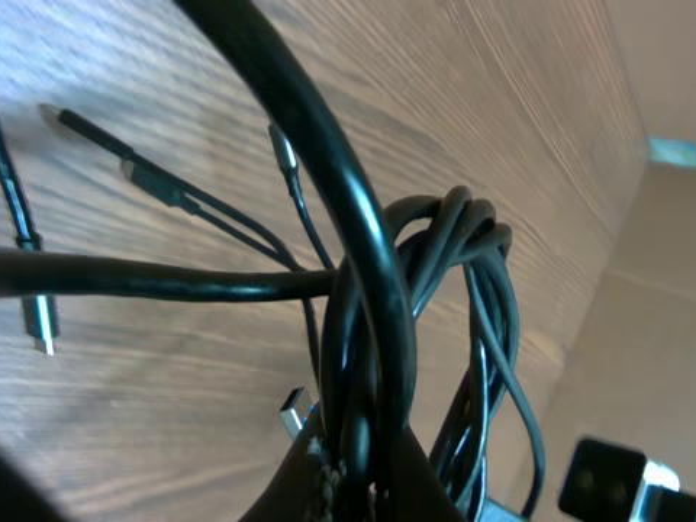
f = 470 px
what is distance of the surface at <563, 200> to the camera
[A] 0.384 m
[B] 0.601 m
B

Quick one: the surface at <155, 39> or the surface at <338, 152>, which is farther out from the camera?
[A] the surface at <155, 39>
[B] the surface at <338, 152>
A

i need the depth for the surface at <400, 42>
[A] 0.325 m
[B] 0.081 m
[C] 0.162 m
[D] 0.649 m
A

